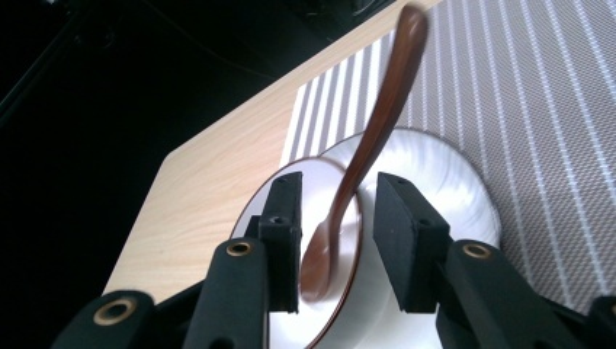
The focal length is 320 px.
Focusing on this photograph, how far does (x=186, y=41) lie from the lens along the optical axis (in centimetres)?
140.8

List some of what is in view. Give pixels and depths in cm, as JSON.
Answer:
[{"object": "fork", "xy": [363, 162], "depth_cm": 11.6}]

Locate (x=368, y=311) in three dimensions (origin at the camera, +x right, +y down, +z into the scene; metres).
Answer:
(0.027, 0.061, 0.140)

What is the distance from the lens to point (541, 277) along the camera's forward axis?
148 mm

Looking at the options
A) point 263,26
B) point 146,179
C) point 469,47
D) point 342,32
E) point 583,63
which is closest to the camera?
point 583,63

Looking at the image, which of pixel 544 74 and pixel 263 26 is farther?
pixel 263 26

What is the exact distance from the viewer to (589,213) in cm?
14.7

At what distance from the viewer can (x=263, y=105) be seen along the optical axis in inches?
19.00

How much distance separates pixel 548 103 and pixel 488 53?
0.220ft

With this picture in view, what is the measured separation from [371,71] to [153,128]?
122.6cm

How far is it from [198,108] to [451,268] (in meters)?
1.54

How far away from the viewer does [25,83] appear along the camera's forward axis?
3.365 ft

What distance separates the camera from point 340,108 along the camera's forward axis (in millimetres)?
333

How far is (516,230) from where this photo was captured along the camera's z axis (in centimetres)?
16.4

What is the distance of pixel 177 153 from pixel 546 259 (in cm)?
69.0

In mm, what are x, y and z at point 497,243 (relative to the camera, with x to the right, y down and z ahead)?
(90, 33, 149)

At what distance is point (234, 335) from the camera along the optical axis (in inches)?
1.87

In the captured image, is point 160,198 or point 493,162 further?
point 160,198
